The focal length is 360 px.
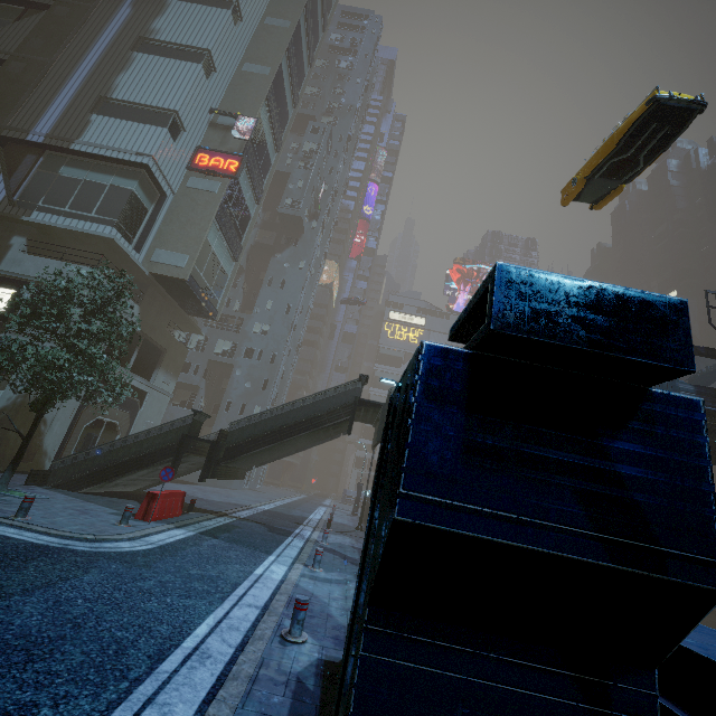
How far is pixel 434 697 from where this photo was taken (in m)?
2.01

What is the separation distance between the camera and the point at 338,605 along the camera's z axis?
8.09m

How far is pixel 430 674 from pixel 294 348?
44272mm

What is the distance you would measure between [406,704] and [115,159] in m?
27.5

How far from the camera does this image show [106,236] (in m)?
18.6

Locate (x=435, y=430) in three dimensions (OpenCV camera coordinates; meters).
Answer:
(0.44, 0.41, 2.04)

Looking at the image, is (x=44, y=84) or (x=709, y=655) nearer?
(x=709, y=655)

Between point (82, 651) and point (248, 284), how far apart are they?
4444 cm

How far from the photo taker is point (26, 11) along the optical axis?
83.8 feet

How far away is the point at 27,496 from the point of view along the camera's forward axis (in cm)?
933

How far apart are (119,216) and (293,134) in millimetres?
37350

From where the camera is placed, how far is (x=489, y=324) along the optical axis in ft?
6.47

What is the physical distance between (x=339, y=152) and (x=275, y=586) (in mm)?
52210

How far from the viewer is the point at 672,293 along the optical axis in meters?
68.5

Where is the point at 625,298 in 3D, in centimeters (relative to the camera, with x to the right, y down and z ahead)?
(152, -34, 204)

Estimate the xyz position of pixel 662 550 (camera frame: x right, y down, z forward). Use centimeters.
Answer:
(160, 101, 188)

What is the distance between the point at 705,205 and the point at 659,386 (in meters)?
77.6

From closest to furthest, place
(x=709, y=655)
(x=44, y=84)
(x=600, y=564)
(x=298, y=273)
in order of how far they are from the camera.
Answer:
(x=600, y=564), (x=709, y=655), (x=44, y=84), (x=298, y=273)

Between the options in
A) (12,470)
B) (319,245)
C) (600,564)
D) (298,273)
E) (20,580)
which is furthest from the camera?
(319,245)

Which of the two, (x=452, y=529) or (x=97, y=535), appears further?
(x=97, y=535)

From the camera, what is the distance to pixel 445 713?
1994 mm

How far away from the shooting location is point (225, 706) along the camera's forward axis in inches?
156

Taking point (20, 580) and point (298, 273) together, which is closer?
point (20, 580)
